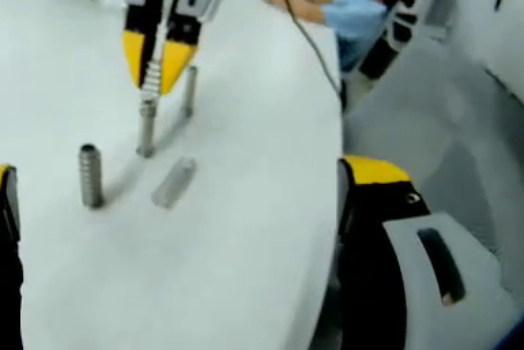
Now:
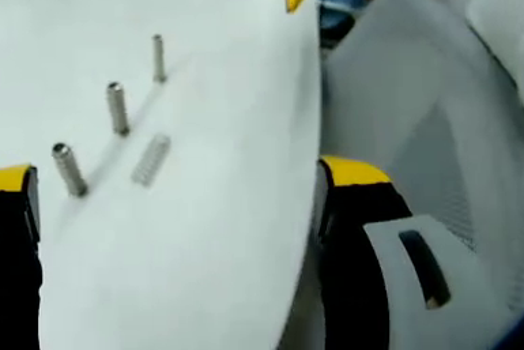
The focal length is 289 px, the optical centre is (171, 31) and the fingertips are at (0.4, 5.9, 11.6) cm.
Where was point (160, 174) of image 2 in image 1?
[182, 199]
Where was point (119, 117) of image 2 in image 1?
[145, 138]
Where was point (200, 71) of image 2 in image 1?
[229, 110]
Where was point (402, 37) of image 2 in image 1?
[422, 85]
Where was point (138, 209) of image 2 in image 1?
[157, 229]
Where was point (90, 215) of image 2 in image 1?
[107, 228]
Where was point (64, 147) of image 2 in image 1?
[93, 150]
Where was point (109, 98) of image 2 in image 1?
[144, 115]
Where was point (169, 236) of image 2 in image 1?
[189, 258]
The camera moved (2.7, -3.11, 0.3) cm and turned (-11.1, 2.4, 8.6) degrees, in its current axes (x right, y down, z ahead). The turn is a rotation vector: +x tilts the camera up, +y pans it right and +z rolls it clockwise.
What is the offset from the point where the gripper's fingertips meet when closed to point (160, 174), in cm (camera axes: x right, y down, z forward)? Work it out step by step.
Match in image 1: (182, 199)
Lens distortion: too large to triangulate
Depth by eye ≈ 22.3 cm
Right of the camera ≈ -1.0 cm
Down from the camera ≈ 12.0 cm
From the fingertips = (right, down, depth) - fingertips = (-1.0, 12.0, 22.3) - (0.4, 5.9, 11.6) = (-1.4, 6.1, 10.7) cm
If I closed now, would that point be between the fingertips? no
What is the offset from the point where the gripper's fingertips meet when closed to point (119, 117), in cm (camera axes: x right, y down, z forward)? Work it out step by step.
Match in image 1: (145, 138)
Lens distortion: small
Without the rotation = (145, 138) rotated by (11.1, -2.4, -8.6) degrees = (146, 82)
Parallax in y = 82 - 117 = -35 px
Pixels from centre = 82 - 31 = 51 px
Depth = (focal length · move down - pixels from centre · move ahead) / parallax = (289 · (-3.11) - 51 · 0.3) / (-35) = (-898.79 - 15.3) / (-35) = -914.09 / (-35) = 26.1 cm
Right of the camera ≈ -5.0 cm
Down from the camera ≈ 8.1 cm
From the fingertips = (right, down, depth) - fingertips = (-5.0, 8.1, 26.1) - (0.4, 5.9, 11.6) = (-5.4, 2.2, 14.5) cm
If I closed now, would that point be between the fingertips? no
